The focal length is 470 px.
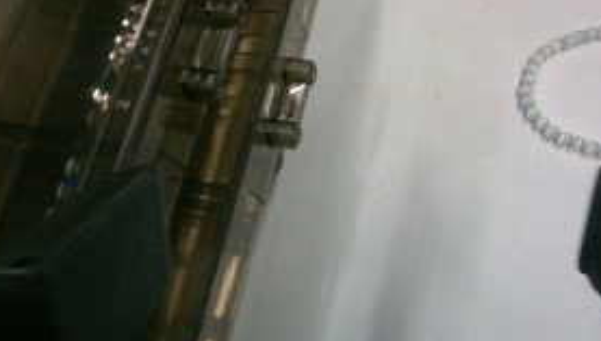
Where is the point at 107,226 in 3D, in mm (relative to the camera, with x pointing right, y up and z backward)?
(-29, -8, -72)

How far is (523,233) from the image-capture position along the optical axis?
0.192 metres

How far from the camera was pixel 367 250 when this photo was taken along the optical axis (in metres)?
0.204

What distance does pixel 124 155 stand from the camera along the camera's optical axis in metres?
0.120

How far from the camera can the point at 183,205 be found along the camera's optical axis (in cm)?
15.8

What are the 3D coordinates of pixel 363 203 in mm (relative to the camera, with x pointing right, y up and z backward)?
(29, -15, -211)

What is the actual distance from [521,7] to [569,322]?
5.77 inches

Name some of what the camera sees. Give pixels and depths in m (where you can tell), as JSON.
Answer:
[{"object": "smoky drawer box", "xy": [131, 127], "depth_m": 0.125}, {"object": "metal drawer knob", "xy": [285, 105]}, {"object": "bead bracelet", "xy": [595, 92]}]

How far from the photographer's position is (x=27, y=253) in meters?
0.063

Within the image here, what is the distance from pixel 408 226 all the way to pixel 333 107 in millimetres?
68

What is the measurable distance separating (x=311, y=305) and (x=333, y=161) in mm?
65

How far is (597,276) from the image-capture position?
0.086m

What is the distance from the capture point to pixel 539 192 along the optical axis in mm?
195

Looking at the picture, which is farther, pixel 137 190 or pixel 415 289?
pixel 415 289

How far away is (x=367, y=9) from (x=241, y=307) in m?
0.159

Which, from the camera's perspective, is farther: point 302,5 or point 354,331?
point 302,5

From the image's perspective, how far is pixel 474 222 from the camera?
0.198 metres

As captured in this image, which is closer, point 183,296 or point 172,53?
point 172,53
